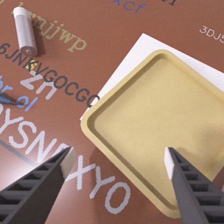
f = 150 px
<question>What's the left-right separation from the fingertips to the battery at column 25, row 32 (mm)? Positive means right.</question>
<answer>-95</answer>
<question>How far is the battery at column 25, row 32 from me, looking through this camera (mm)?</question>
<answer>142</answer>
